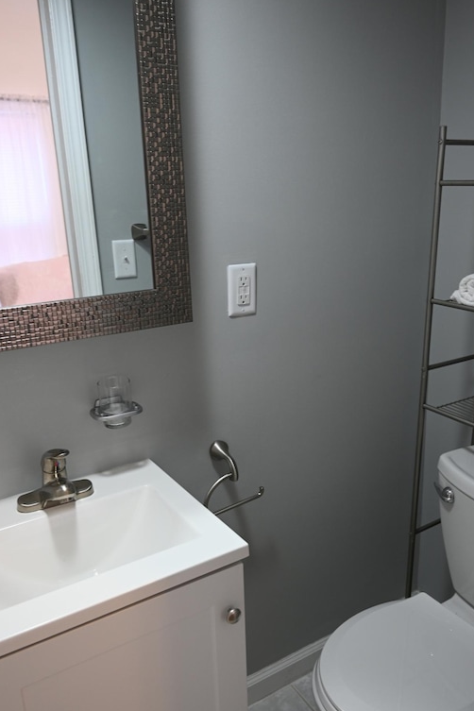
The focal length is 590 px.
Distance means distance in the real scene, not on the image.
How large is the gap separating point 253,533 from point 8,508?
0.71 m

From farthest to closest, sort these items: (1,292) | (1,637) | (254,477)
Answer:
(254,477) → (1,292) → (1,637)

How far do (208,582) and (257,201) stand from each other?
0.89m

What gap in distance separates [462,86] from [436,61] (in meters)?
0.10

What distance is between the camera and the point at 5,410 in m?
1.22

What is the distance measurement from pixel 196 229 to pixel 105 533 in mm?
699

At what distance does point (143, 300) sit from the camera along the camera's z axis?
126 cm

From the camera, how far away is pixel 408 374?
1.87 meters

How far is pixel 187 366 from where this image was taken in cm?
144

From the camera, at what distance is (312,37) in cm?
146

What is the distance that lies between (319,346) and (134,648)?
0.93 metres

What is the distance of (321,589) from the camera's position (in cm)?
186

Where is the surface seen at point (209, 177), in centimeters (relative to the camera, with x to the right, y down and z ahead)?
(-6, -41, 137)

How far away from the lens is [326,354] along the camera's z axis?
1.67 metres

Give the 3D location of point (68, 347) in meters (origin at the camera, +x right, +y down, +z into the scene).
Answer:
(-0.36, -0.02, 1.26)

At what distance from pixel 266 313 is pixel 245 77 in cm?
55

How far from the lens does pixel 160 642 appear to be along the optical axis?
1.01m

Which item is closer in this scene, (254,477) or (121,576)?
(121,576)

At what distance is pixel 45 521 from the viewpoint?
3.86ft

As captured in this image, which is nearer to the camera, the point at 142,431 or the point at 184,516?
the point at 184,516

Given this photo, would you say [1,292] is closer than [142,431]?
Yes

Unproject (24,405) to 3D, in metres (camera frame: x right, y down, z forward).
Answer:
(-0.44, 0.10, 1.24)

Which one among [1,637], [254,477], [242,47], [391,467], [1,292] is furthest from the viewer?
[391,467]
